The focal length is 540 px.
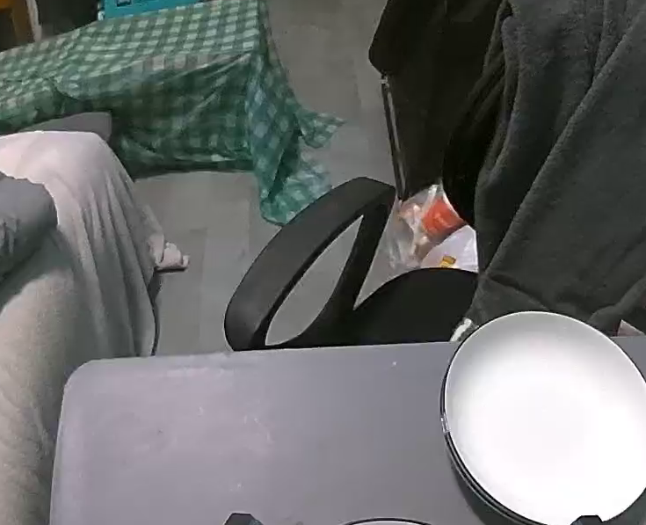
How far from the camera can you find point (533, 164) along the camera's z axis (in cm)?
58.0

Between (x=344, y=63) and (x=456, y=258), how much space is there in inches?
46.08

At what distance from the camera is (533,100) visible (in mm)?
532

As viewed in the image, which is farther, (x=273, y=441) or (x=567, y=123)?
(x=567, y=123)

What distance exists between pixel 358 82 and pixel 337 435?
1.697m

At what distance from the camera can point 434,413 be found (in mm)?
374

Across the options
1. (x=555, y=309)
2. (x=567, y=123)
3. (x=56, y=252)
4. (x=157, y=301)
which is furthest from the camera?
(x=157, y=301)

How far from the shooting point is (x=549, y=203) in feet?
1.925

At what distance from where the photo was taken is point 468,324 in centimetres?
66.4

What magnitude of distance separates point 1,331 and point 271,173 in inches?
33.43

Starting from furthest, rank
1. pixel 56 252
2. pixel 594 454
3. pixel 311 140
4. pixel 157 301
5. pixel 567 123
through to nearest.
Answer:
pixel 311 140
pixel 157 301
pixel 56 252
pixel 567 123
pixel 594 454

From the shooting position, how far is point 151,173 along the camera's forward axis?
1515 millimetres

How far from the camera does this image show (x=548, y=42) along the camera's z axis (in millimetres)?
492

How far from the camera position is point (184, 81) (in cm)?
132.3

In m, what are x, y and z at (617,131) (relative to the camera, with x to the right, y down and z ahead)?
(0.302, -0.154, 0.505)

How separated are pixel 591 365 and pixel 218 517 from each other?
11.68 inches

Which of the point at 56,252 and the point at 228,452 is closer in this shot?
the point at 228,452

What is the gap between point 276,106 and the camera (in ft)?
4.571

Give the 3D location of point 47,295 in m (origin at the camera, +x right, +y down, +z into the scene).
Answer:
(-0.436, 0.031, 0.777)

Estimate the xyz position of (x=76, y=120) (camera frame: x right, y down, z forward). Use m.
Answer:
(-0.647, -0.396, 1.286)

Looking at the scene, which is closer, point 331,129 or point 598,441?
point 598,441

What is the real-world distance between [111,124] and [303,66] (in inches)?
33.04

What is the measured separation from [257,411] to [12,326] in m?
0.537
